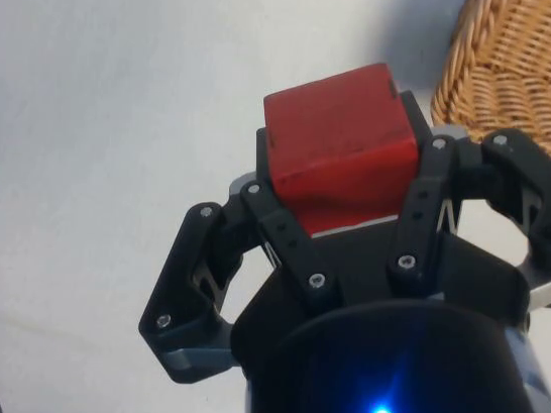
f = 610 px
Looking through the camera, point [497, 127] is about 39.9 centimetres away.
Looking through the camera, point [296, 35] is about 40.1 centimetres away.
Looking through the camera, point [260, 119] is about 44.3 centimetres away.
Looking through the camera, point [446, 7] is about 40.0 centimetres away.
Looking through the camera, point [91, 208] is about 48.2 centimetres away.
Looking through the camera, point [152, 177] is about 46.8 centimetres away.
